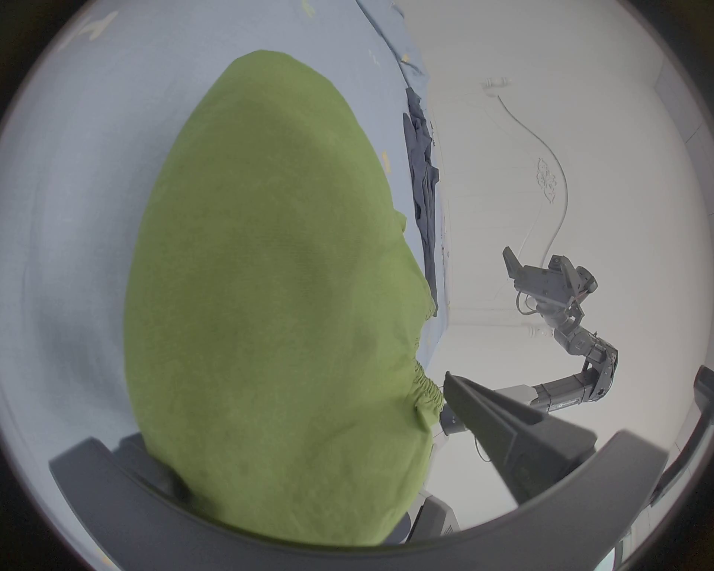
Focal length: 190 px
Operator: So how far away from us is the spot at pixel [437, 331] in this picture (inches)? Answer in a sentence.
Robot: Looking through the camera, the spot at pixel [437, 331] is about 27.0 inches away.
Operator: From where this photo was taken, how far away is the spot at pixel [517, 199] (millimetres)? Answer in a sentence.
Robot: The spot at pixel [517, 199] sits 676 millimetres from the camera.
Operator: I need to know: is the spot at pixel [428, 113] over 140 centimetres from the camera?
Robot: Nope.
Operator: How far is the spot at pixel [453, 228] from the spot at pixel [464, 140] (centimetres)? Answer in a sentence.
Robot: Measured point to point, the spot at pixel [453, 228] and the spot at pixel [464, 140] are 49.1 centimetres apart.
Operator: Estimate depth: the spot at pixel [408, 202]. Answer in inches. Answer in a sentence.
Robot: The depth of the spot at pixel [408, 202] is 13.1 inches.
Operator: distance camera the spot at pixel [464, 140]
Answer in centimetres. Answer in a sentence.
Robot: The spot at pixel [464, 140] is at a depth of 76.7 centimetres.
